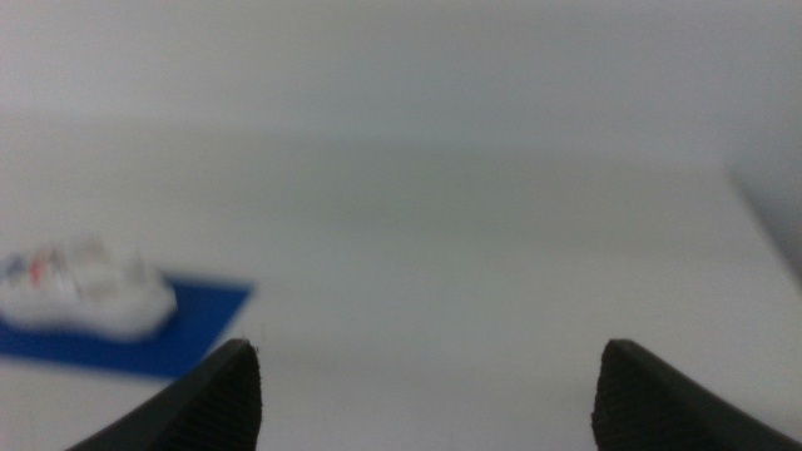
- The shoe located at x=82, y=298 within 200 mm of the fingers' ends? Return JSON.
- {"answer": false}
